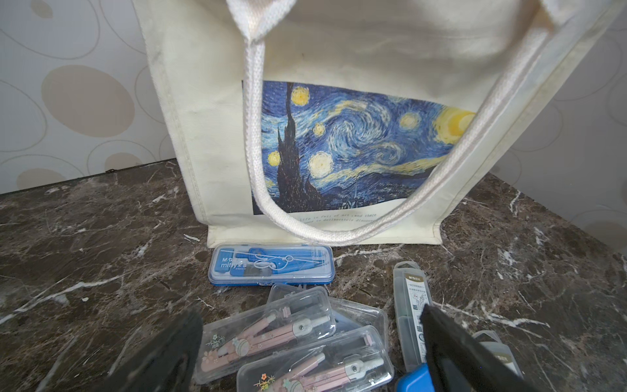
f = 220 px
- As the frame is displayed, does the canvas bag seen at (x=486, y=57) sit down or up from the labelled case seen at (x=353, y=315)?
1) up 2) down
- 1) up
- Is the direct distance between the blue case seen at (x=245, y=264) and the gripper's fingertips over 40 centimetres?
1) Yes 2) No
- 2) No
- Which horizontal direction does the labelled case seen at (x=353, y=315) take toward the canvas bag seen at (x=486, y=57) in this image, right or left?
1) left 2) right
- 2) right
- The canvas bag seen at (x=486, y=57) is fixed. To meet it, should the blue case seen at (x=245, y=264) go farther from the camera or closer to the camera? Choose one of those two.
1) farther 2) closer
- 2) closer
- To get the canvas bag seen at (x=486, y=57) over to the labelled case seen at (x=353, y=315), would it have to move closer to the camera or farther from the camera?
1) farther 2) closer
- 1) farther
